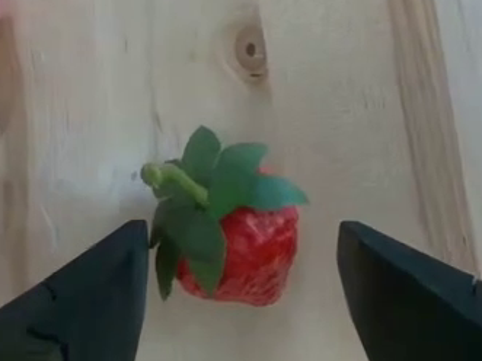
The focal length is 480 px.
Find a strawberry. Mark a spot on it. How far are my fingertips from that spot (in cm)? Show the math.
Where the fingertips would meet: pixel (256, 242), depth ≈ 10.9 cm
Strawberry: pixel (223, 226), depth ≈ 9.3 cm
Ahead = object depth − fingertip depth = 9.3 − 10.9 = -1.6 cm
Right of the fingertips ≈ -0.8 cm
Down from the fingertips ≈ -0.6 cm
Distance = √(ahead² + right² + down²) = √((-1.6)² + (-0.8)² + (-0.6)²) = 1.9 cm
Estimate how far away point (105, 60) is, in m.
0.125
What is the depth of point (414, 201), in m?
0.119
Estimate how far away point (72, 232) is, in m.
0.124
